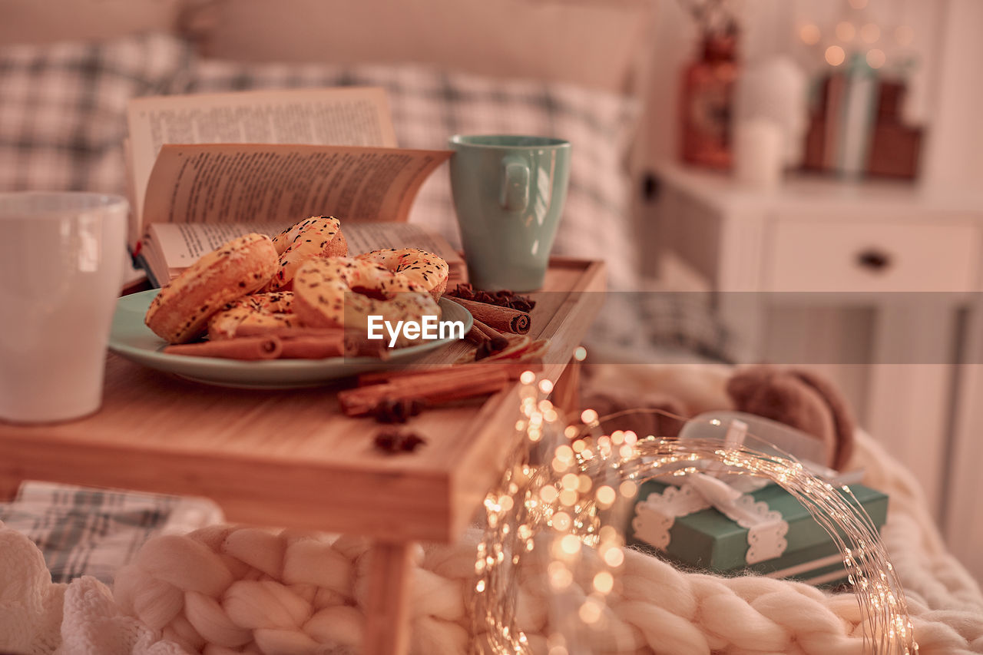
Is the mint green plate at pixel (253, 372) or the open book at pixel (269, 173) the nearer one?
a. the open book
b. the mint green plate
b.
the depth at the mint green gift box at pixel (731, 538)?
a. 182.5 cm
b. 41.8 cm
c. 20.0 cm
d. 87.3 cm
d.
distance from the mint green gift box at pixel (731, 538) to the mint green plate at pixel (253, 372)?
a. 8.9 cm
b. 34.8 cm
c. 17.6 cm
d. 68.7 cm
b.
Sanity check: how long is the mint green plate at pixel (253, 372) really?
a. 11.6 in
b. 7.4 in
b.
